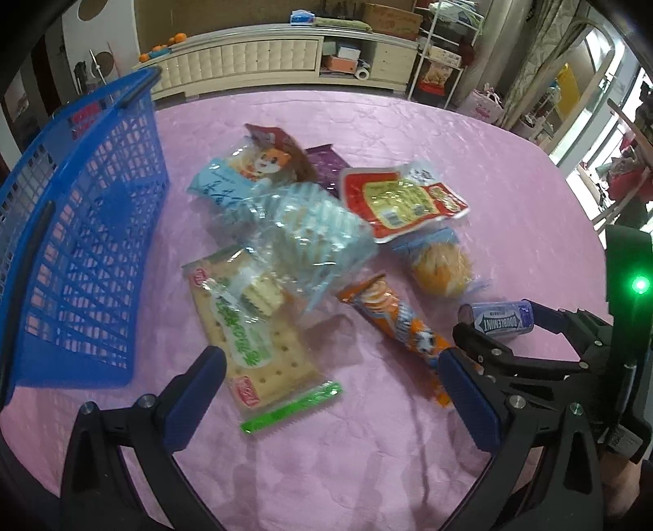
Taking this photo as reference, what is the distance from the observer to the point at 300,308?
174 mm

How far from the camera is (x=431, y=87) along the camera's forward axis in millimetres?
1213

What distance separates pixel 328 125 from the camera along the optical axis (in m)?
0.293

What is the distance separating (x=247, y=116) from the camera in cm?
29.0

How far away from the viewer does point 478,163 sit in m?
0.309

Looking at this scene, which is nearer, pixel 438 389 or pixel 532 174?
pixel 438 389

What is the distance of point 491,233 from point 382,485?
10.62 inches

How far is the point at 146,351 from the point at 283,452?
4.90 inches

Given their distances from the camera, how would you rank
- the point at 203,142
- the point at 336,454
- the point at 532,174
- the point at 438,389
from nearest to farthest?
the point at 336,454 < the point at 438,389 < the point at 203,142 < the point at 532,174

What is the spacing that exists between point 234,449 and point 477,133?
1.854 feet

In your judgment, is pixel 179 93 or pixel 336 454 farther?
pixel 179 93

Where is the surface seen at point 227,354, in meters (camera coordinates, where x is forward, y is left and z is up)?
(0.144, 0.065, -0.051)

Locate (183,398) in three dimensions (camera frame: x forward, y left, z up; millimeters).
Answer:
(68, 51, -43)

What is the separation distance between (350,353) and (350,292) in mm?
43

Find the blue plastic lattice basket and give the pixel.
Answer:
(77, 228)

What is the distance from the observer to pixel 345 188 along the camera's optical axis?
0.688 feet

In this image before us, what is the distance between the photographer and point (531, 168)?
35.1 centimetres

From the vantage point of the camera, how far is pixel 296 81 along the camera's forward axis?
45.65 inches
